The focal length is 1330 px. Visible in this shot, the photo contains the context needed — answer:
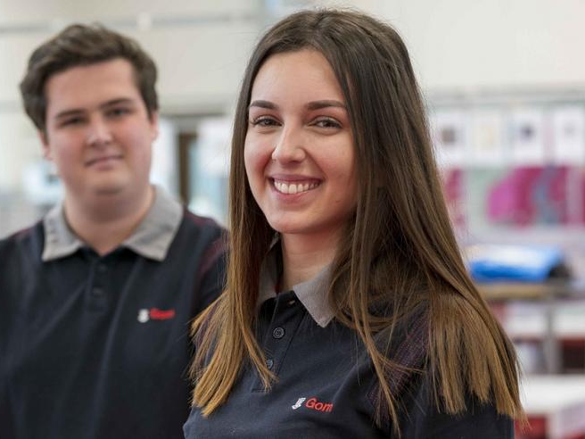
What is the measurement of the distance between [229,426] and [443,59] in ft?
30.3

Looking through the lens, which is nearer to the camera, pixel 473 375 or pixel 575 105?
pixel 473 375

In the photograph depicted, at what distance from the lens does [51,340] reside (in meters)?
2.00

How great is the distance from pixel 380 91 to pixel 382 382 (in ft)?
0.98

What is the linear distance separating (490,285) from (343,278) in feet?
12.0

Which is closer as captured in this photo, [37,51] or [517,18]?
[37,51]

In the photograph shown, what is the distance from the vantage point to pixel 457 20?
34.2 ft

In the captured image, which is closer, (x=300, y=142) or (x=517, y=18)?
(x=300, y=142)

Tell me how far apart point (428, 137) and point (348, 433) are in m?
0.32

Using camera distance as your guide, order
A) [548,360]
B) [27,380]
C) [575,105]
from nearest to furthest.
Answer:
[27,380], [548,360], [575,105]

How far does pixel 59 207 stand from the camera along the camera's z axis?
7.17 feet

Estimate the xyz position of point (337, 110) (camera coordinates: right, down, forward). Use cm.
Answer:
(5, -11, 137)

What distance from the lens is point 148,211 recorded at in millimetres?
2119

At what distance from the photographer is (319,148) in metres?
1.37

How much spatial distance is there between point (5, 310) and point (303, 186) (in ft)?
2.66

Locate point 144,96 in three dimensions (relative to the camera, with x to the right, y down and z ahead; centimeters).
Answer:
(-25, -21, 222)

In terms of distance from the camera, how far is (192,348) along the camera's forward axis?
6.33ft

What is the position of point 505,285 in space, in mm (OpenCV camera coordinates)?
(807, 252, 5063)

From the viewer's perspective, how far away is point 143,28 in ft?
17.8

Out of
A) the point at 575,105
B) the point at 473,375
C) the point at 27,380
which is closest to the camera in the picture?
the point at 473,375

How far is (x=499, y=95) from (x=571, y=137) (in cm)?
69

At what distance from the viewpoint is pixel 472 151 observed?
9381mm

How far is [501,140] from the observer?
9340 millimetres
